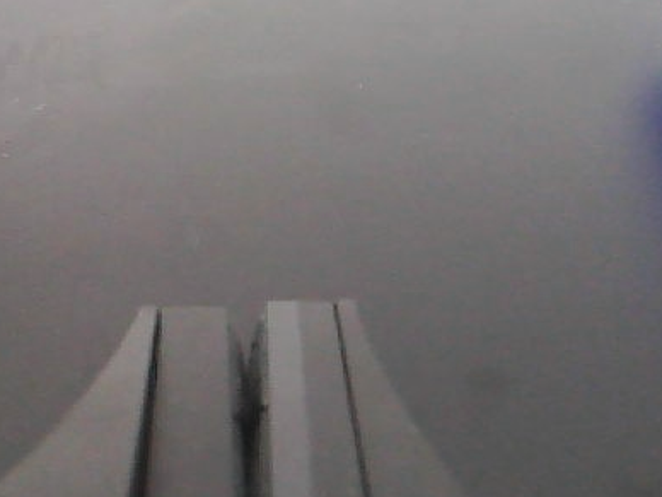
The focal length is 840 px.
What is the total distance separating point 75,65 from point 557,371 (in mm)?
282

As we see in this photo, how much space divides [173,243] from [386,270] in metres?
0.083

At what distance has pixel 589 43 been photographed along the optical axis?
44.4 cm

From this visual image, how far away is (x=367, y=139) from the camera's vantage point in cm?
38.2

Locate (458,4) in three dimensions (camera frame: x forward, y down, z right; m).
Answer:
(0.479, -0.139, 0.073)

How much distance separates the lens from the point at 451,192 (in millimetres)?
355

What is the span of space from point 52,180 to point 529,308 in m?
0.202

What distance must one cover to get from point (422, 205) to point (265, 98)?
4.16 inches

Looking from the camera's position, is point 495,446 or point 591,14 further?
point 591,14

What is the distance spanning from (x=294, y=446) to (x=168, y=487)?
1.3 centimetres

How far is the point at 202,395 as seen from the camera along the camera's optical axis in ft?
0.317

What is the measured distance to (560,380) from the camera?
0.286m

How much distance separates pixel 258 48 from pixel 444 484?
1.259 ft

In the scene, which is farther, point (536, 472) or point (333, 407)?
point (536, 472)

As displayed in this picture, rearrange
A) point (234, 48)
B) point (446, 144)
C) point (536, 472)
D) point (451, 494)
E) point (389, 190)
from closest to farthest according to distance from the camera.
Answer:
point (451, 494) < point (536, 472) < point (389, 190) < point (446, 144) < point (234, 48)

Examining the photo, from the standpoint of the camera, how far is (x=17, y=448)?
0.857ft

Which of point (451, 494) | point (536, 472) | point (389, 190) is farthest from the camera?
point (389, 190)

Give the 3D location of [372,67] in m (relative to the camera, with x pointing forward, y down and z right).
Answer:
(0.427, -0.092, 0.022)

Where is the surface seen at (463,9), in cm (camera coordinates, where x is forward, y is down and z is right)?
(47.3, -13.4, 7.5)

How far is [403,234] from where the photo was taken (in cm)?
33.5

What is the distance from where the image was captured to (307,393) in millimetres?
95

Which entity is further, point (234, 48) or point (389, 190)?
point (234, 48)

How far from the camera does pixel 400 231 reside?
0.337 metres
